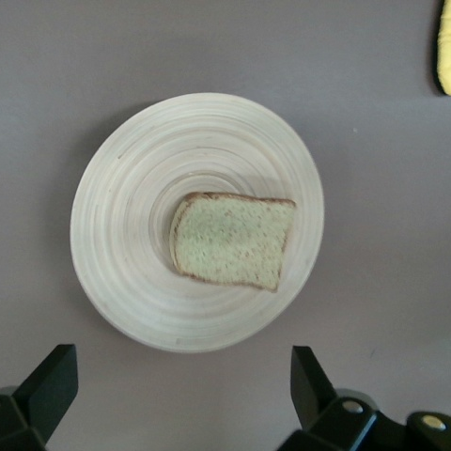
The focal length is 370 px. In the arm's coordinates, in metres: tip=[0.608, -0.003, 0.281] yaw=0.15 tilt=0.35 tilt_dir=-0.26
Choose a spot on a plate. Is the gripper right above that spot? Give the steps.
Plate: at (207, 141)
Spot straight below the gripper: (122, 236)
Offset right in the image: about 0.101 m
Offset up in the image: about 0.103 m
Image right, in the arm's axes = (cos(yaw), sin(yaw)) = (cos(0.15), sin(0.15)) = (0.989, 0.149)
Image up, in the arm's axes = (-sin(yaw), cos(yaw)) = (-0.149, 0.989)
Move = offset right * image right + offset up * image up = 0.101 * (0.989, 0.149) + 0.103 * (-0.149, 0.989) = (0.085, 0.117) m
Goal = tip + move = (0.608, -0.003) + (0.085, 0.117) = (0.693, 0.114) m
Length of the move = sqrt(0.085^2 + 0.117^2) = 0.145 m
Lined up (within 0.02 m)? 0.145 >= 0.02, so no
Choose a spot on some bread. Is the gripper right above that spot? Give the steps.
Bread: at (227, 240)
Spot straight below the gripper: (122, 236)
Offset right in the image: about 0.122 m
Offset up in the image: about -0.013 m
Image right, in the arm's axes = (cos(yaw), sin(yaw)) = (cos(0.15), sin(0.15)) = (0.989, 0.149)
Image up, in the arm's axes = (-sin(yaw), cos(yaw)) = (-0.149, 0.989)
Move = offset right * image right + offset up * image up = 0.122 * (0.989, 0.149) + (-0.013) * (-0.149, 0.989) = (0.123, 0.005) m
Goal = tip + move = (0.608, -0.003) + (0.123, 0.005) = (0.731, 0.002) m
Length of the move = sqrt(0.123^2 + 0.005^2) = 0.123 m
Lined up (within 0.02 m)? 0.123 >= 0.02, so no
